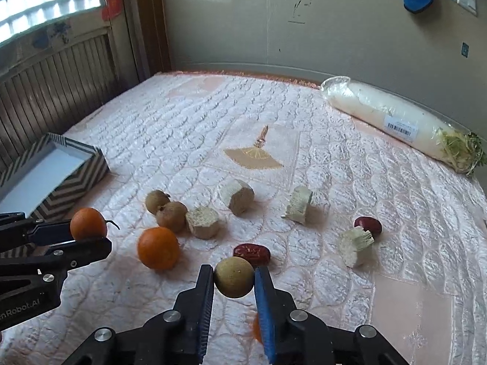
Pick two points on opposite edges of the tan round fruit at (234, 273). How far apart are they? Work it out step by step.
True size ~ 2.3 cm
Edge pixels: (234, 256), (234, 298)
Apparent size = 298 - 256 = 42 px
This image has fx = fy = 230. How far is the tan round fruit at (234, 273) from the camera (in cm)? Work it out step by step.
Distance = focal length * true size / apparent size = 230 * 2.3 / 42 = 12.6 cm
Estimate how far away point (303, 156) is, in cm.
26.5
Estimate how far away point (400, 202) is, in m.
0.21
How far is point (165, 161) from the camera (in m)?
0.27
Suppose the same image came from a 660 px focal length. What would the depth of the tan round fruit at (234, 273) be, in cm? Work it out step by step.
Distance = focal length * true size / apparent size = 660 * 2.3 / 42 = 36.1 cm
